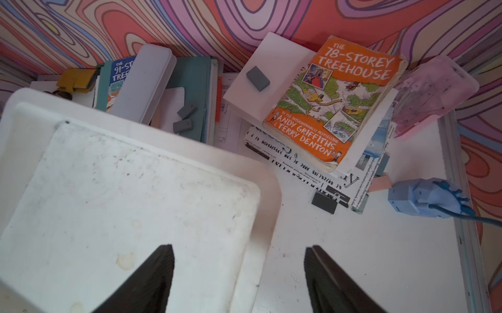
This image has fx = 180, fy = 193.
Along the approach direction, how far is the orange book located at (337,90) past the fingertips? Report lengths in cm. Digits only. 24.0
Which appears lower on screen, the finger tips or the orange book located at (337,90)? the finger tips
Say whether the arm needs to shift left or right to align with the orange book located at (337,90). right
